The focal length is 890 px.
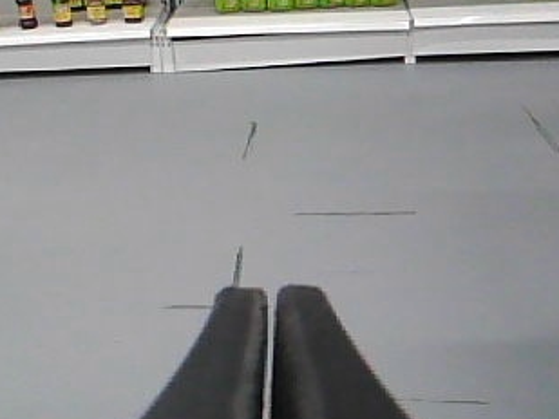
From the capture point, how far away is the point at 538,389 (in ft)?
5.234

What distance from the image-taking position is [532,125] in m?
2.645

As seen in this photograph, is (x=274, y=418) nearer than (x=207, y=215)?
Yes

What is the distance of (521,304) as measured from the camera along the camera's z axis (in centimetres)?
182.4

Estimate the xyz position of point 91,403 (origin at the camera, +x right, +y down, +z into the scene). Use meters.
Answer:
(-0.340, 0.349, 1.652)

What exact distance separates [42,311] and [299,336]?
1915mm

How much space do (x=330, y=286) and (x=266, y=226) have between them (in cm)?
38.0

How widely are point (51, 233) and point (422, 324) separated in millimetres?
1001

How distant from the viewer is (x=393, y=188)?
231.3cm

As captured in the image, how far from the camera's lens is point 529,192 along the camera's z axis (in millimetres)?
2266

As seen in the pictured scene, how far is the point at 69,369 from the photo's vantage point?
174.9 cm

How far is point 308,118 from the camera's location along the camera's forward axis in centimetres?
278.9

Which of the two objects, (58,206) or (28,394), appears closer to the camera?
(28,394)

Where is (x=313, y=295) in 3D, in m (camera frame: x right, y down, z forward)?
(0.004, 0.011, 0.114)

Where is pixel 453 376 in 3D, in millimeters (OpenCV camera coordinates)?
(308, 297, 1635)

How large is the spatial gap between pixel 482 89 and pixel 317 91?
545mm

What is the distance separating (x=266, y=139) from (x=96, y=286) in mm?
885

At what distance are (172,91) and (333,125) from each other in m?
0.723

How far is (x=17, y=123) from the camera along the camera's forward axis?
2.968m

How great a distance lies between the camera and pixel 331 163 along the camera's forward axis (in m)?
2.478

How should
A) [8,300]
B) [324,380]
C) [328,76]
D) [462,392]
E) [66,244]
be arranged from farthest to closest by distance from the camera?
1. [328,76]
2. [66,244]
3. [8,300]
4. [462,392]
5. [324,380]

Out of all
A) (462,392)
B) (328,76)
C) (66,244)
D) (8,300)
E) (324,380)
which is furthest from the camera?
(328,76)

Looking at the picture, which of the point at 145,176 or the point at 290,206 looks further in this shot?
the point at 145,176
